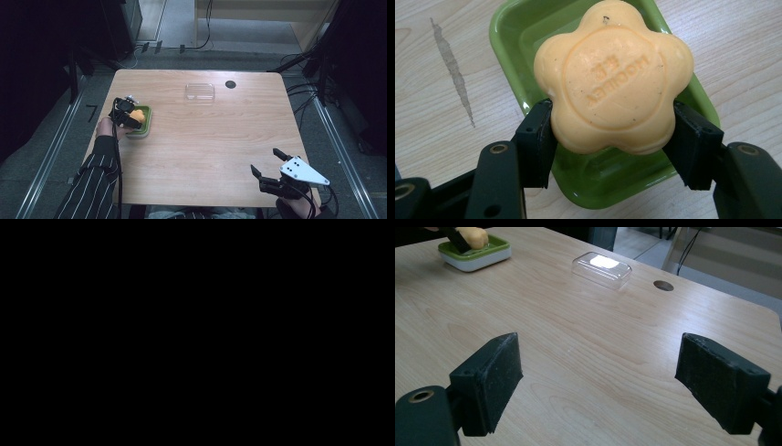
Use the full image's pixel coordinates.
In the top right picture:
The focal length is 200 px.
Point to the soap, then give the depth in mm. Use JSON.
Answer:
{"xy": [614, 78], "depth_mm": 62}

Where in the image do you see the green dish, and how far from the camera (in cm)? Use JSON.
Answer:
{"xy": [508, 28], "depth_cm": 11.5}

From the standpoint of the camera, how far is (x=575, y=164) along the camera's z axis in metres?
0.116

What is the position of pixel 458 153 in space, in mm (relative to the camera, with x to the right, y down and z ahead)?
(-100, 33, 151)

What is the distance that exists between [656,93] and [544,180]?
1.96 inches

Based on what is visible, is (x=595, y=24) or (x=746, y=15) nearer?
(x=595, y=24)

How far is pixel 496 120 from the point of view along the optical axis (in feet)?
0.487

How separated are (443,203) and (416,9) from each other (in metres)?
0.173

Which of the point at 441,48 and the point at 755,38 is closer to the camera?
the point at 755,38

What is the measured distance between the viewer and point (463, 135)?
151mm

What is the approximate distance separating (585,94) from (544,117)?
0.073 ft

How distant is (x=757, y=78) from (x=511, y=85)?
6.25 inches

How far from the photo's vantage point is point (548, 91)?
2.70 inches

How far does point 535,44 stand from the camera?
0.434 ft

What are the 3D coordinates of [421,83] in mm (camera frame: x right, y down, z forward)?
(-132, -21, 156)

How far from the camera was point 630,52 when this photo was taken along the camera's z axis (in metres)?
0.062

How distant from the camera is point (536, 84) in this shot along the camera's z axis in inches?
4.66

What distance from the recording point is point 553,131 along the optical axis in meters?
0.073

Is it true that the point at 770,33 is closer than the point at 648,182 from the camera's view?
No
